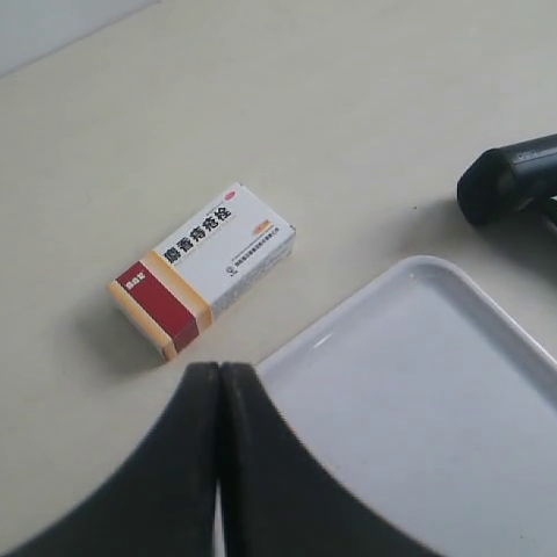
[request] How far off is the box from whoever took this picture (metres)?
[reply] 0.375
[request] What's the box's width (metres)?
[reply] 0.062
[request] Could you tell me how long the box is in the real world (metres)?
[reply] 0.123
